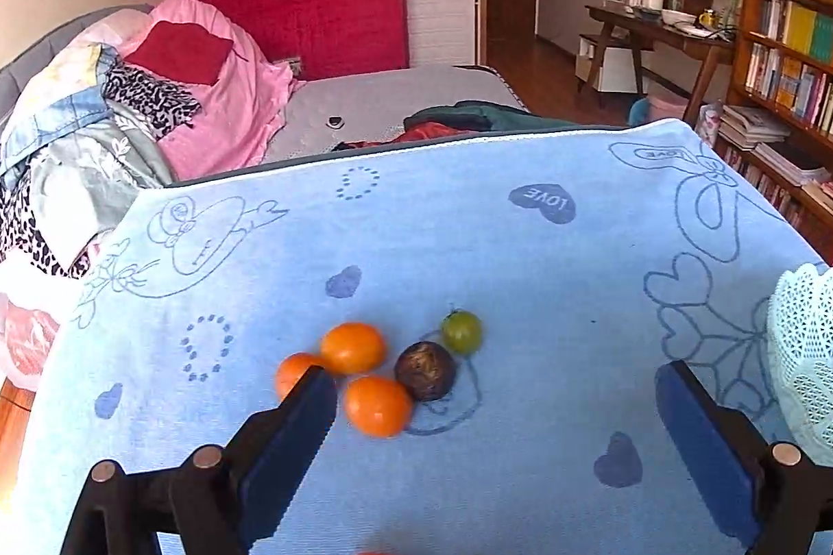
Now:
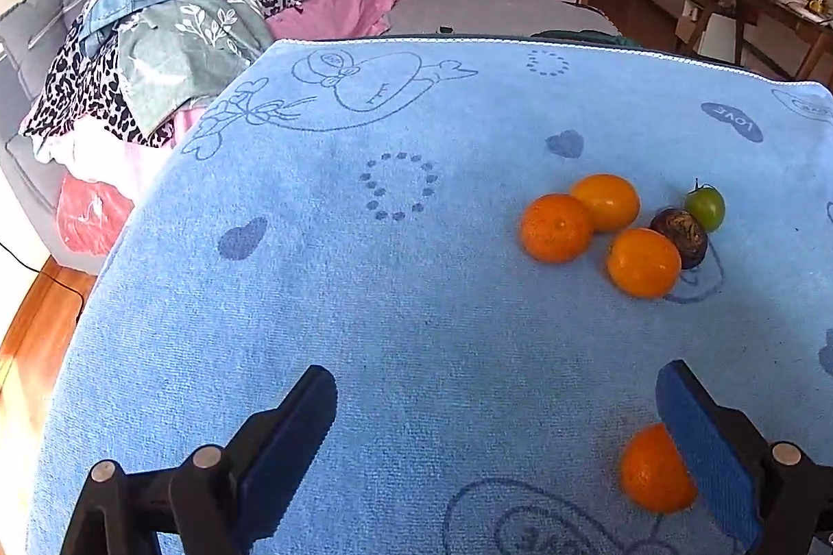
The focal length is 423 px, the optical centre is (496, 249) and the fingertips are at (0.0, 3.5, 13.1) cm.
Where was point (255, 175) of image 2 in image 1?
[115, 344]
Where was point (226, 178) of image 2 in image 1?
[97, 346]
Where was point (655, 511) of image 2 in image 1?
out of view
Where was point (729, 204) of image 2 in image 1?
[508, 312]
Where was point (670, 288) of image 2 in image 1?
[407, 425]
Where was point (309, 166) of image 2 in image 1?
[149, 334]
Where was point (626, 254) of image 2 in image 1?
[357, 401]
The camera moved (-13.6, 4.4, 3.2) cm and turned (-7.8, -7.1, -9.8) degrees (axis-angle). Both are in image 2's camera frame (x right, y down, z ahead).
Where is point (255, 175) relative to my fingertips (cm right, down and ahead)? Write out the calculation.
In image 1: (115, 344)
Lens distortion: too large to triangulate
Estimated depth: about 26.4 cm
Right of the camera: about -17.2 cm
Down from the camera: about -5.3 cm
From the fingertips = (right, down, depth) - fingertips = (-17.2, -5.3, 26.4) - (0.0, 3.5, 13.1) = (-17.2, -8.8, 13.3) cm
Is that point where the fingertips would close? no
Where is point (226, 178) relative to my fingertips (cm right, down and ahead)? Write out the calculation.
In image 1: (97, 346)
Lens distortion: too large to triangulate
Estimated depth: about 26.0 cm
Right of the camera: about -19.7 cm
Down from the camera: about -5.2 cm
From the fingertips = (right, down, depth) - fingertips = (-19.7, -5.2, 26.0) - (0.0, 3.5, 13.1) = (-19.7, -8.7, 12.9) cm
Is that point where the fingertips would close? no
